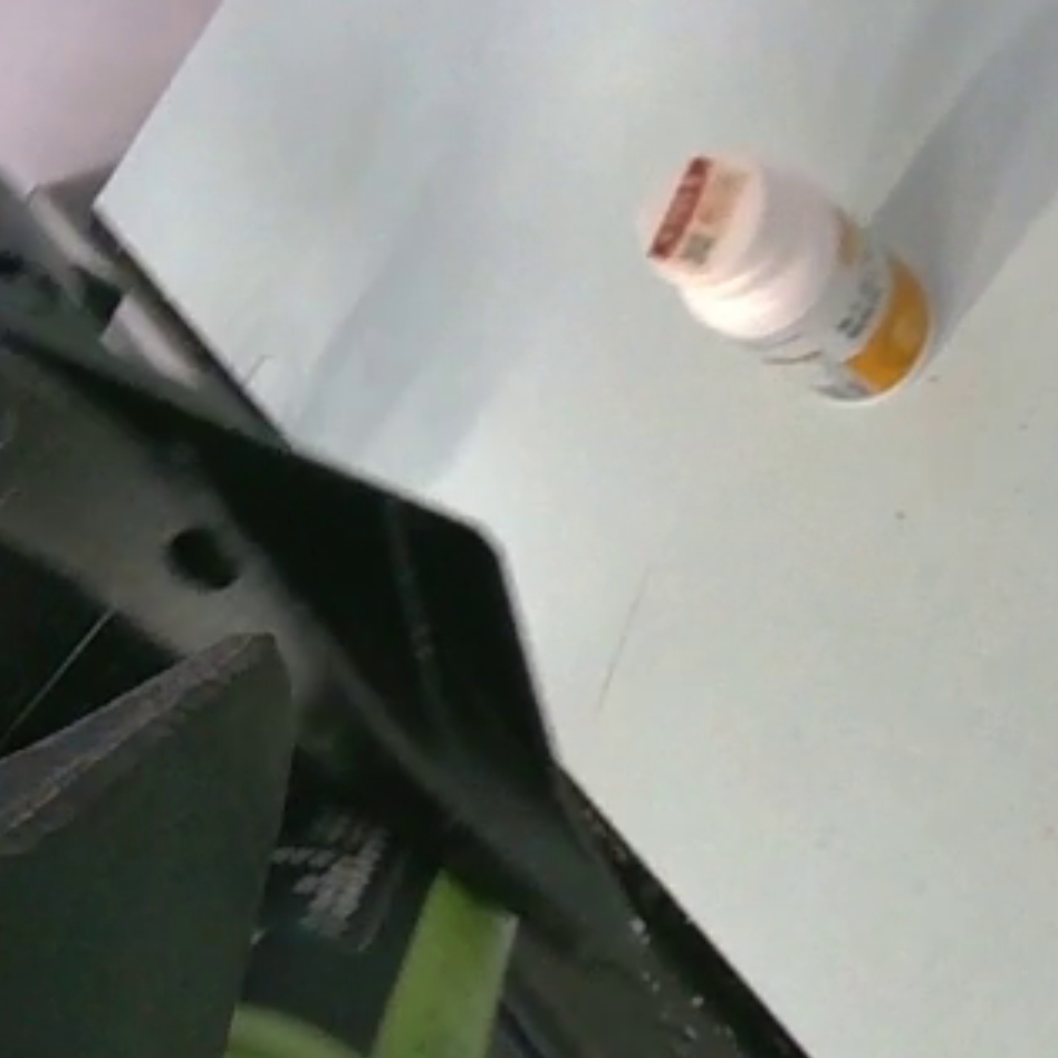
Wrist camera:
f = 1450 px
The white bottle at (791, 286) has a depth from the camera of 396 mm.
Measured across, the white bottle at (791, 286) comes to 46 mm.
